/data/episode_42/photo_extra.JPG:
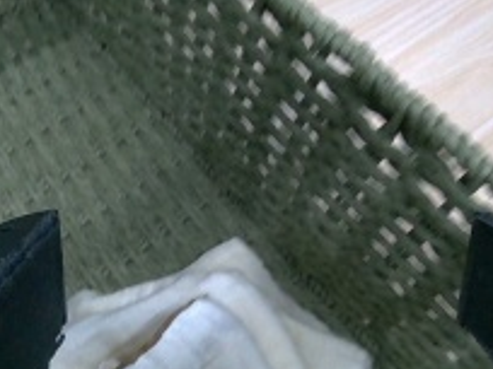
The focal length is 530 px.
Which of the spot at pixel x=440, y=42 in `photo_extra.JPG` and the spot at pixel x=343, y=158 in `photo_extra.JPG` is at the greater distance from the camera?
The spot at pixel x=440, y=42 in `photo_extra.JPG`.

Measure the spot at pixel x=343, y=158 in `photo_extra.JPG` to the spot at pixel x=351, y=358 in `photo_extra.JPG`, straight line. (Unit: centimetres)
Approximately 7.7 cm.

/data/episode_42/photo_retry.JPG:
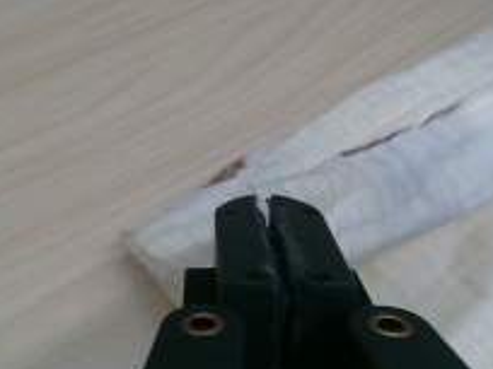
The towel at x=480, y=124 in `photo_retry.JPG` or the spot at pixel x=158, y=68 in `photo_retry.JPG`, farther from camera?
The spot at pixel x=158, y=68 in `photo_retry.JPG`.

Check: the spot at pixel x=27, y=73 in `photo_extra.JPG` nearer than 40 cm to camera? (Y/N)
Y.

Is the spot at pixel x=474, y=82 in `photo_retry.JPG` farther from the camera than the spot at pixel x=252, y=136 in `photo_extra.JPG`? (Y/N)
Y.

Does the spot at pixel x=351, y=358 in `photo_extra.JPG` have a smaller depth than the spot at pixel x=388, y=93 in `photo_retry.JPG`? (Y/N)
Y.

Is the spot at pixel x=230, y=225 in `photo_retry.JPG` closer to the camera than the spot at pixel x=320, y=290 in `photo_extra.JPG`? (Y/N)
Y.

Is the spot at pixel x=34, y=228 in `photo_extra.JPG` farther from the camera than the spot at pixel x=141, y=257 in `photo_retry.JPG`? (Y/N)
N.

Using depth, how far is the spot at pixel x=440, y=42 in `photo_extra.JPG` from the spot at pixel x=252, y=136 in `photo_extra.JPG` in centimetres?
Approximately 16.7 cm.

